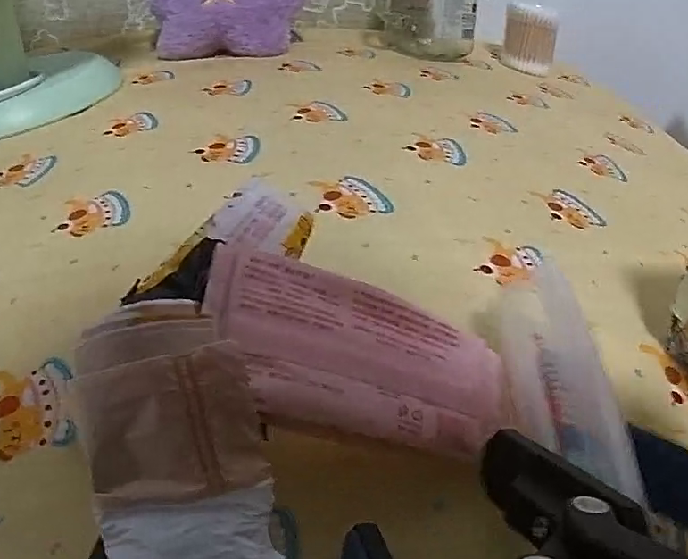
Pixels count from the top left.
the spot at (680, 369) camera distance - 19 cm.
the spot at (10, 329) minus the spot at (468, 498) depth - 3 cm.
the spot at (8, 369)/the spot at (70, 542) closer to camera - The spot at (70, 542).
